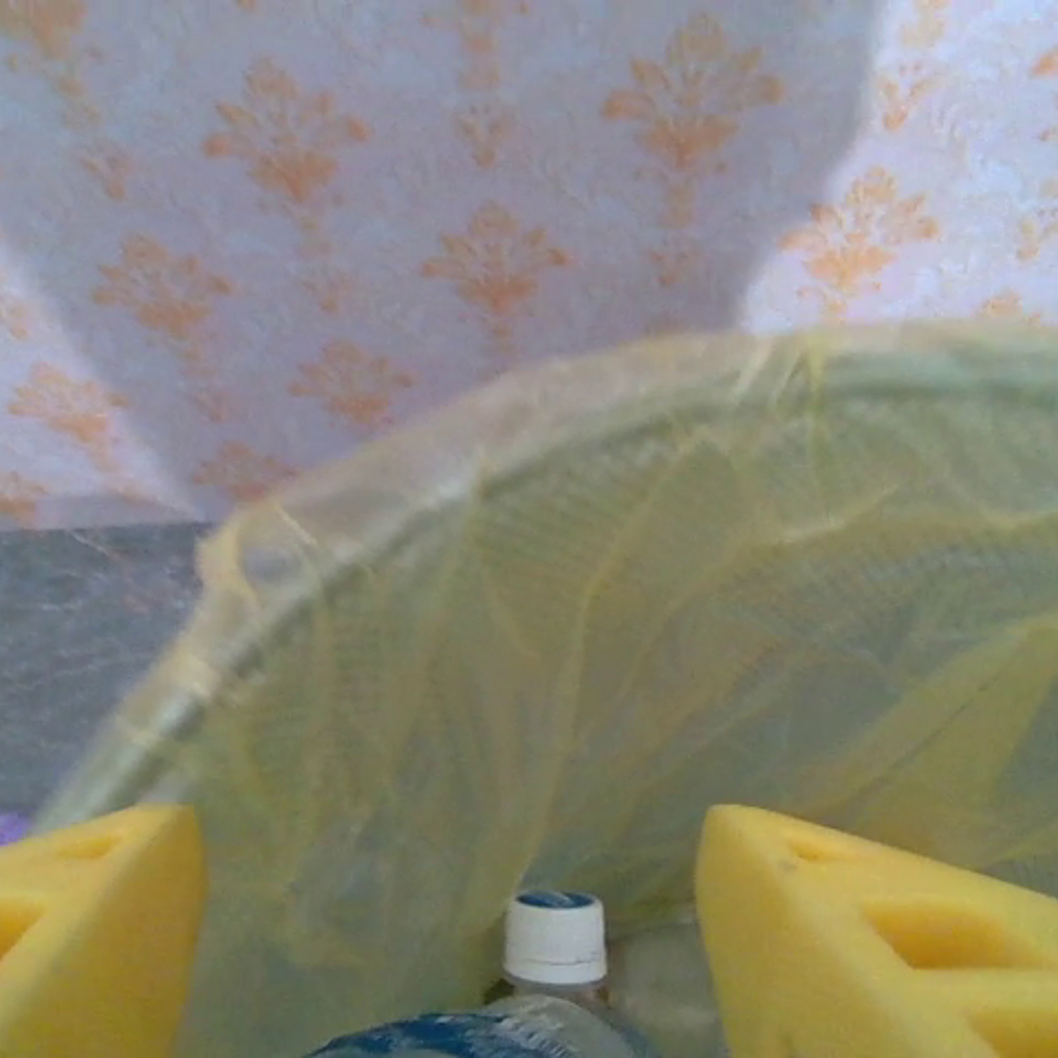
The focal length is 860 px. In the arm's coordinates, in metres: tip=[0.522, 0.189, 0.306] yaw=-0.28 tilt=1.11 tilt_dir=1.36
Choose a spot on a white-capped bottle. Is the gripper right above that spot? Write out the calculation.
White-capped bottle: pixel (554, 946)
Going straight down, the gripper lands at: (534, 1036)
Error right in the picture ~ 0.006 m
Error up in the picture ~ 0.025 m
Picture right, in the arm's axes = (cos(yaw), sin(yaw)) = (cos(-0.28), sin(-0.28)) = (0.961, -0.276)
Picture up, in the arm's axes = (-sin(yaw), cos(yaw)) = (0.276, 0.961)
Move = error right * picture right + error up * picture up = 0.006 * (0.961, -0.276) + 0.025 * (0.276, 0.961) = (0.013, 0.022) m
Goal = tip + move = (0.522, 0.189) + (0.013, 0.022) = (0.535, 0.211) m
Distance to move = sqrt(0.013**2 + 0.022**2) = 0.026 m
Lined up (within 0.02 m)? 0.026 >= 0.02, so no
